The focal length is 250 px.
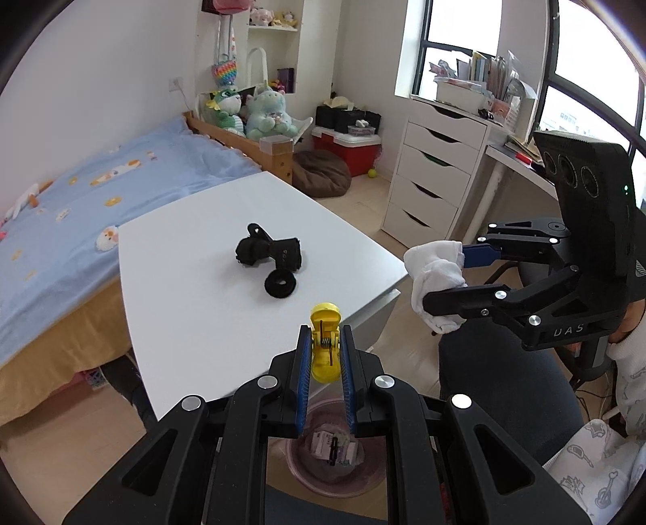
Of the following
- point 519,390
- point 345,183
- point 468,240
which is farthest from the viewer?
point 345,183

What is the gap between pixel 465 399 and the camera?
64 mm

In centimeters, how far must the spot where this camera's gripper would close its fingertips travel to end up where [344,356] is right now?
3.7

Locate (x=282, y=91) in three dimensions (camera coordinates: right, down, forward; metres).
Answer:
(-0.269, -1.120, 1.214)

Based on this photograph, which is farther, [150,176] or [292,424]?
[150,176]

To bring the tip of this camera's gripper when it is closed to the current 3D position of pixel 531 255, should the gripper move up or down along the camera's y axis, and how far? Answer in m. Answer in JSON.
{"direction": "up", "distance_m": 0.049}

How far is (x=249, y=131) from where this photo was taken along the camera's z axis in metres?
1.090

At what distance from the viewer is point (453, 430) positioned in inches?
2.19

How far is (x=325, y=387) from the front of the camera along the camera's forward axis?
0.420 meters

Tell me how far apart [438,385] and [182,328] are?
0.747 m

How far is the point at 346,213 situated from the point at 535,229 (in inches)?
47.76

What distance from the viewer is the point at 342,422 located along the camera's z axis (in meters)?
0.533

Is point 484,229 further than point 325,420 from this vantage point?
Yes

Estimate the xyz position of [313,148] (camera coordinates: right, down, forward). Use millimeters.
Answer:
(-96, -923, 1665)

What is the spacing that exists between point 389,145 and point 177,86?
1.464 meters

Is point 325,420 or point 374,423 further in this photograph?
point 325,420

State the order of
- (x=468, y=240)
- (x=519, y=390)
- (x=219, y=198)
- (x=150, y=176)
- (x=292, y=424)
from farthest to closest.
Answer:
(x=468, y=240), (x=150, y=176), (x=219, y=198), (x=519, y=390), (x=292, y=424)

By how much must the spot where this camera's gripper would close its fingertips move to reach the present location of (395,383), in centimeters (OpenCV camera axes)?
(2.3, 0.2, -5.5)

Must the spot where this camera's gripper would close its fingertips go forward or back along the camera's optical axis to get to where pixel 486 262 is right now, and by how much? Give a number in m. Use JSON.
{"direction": "forward", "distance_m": 0.032}

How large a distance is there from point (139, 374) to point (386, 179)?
182.5 cm

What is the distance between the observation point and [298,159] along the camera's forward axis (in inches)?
61.35

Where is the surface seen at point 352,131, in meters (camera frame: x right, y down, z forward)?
(0.173, -0.929, 1.432)

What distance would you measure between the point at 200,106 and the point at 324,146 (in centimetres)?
89.0

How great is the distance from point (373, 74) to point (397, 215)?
1.141 meters

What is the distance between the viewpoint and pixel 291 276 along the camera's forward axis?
0.914ft

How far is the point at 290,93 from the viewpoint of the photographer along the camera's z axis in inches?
52.04

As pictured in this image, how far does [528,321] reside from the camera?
3.58 inches
